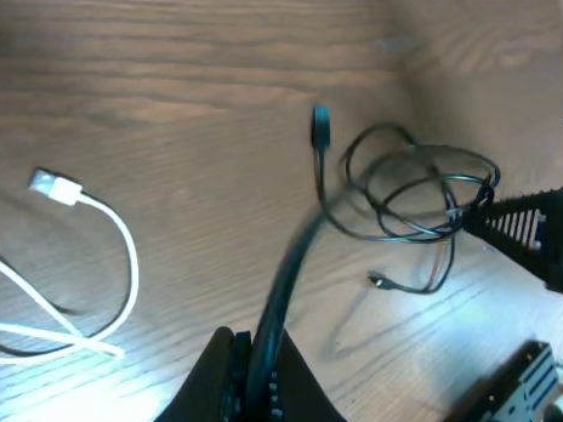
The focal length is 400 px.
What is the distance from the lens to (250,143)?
0.326m

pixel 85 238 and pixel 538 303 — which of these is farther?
pixel 538 303

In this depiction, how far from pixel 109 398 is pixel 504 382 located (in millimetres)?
483

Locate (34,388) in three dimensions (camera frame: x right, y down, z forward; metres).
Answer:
(-0.146, 0.105, 0.221)

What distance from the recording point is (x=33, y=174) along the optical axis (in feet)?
0.748

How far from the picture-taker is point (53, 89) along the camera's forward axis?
23.8cm

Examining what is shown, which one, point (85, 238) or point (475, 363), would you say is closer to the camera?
point (85, 238)

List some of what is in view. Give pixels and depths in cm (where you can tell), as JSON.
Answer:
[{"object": "black cable", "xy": [288, 277]}, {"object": "loose coil", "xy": [419, 190], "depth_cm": 45.7}, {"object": "white cable", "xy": [43, 308]}]

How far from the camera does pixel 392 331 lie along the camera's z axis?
41.2 centimetres

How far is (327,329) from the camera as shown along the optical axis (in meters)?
0.360

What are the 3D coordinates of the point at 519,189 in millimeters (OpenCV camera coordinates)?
(348, -31, 602)

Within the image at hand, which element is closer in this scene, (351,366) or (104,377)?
(104,377)

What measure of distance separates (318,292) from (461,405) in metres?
0.262

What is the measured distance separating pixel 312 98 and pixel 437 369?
0.326 meters

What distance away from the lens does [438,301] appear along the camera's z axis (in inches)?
18.21

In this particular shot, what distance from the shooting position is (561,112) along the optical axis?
28.25 inches

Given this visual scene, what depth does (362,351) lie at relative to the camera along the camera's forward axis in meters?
0.384

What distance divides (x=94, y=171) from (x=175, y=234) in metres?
0.070
